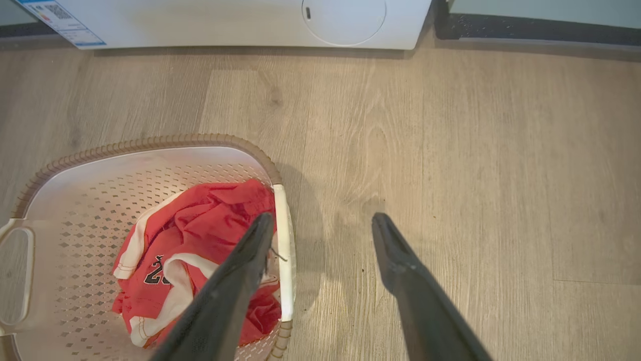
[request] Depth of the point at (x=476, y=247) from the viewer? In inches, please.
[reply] Approximately 13.3 in.
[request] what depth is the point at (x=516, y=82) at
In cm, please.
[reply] Approximately 38.5 cm.
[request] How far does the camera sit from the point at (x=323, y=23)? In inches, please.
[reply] Approximately 13.3 in.
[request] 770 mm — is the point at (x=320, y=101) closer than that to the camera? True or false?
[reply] True.
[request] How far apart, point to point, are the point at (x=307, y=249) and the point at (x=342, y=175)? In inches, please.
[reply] Approximately 4.8 in.
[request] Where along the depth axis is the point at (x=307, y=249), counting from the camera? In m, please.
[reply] Approximately 0.356 m.
